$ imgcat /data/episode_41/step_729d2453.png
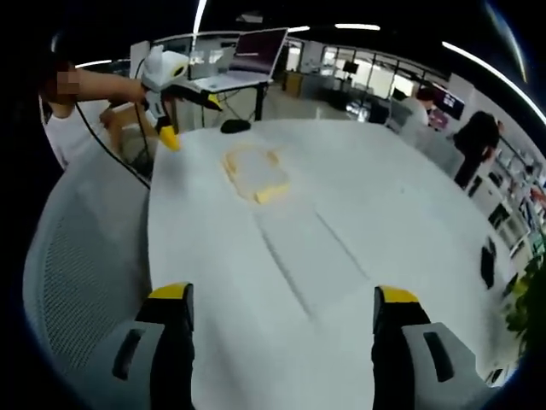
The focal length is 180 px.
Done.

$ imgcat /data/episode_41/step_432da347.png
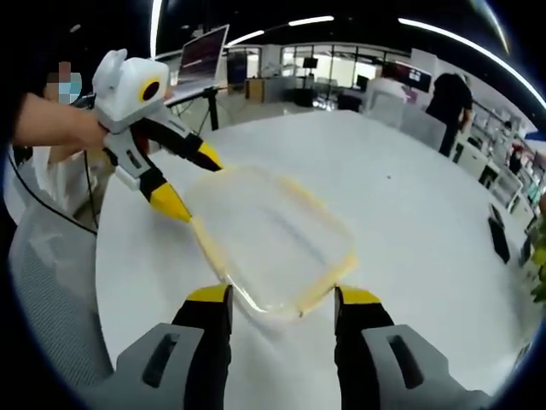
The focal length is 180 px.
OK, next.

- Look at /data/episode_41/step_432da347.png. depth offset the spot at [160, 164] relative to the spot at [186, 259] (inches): 7.0
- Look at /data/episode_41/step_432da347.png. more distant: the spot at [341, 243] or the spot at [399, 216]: spot at [399, 216]
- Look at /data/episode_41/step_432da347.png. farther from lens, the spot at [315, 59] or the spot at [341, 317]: spot at [315, 59]
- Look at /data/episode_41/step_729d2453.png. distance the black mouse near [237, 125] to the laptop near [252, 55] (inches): 15.6
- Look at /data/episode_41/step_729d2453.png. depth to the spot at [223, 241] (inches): 10.2
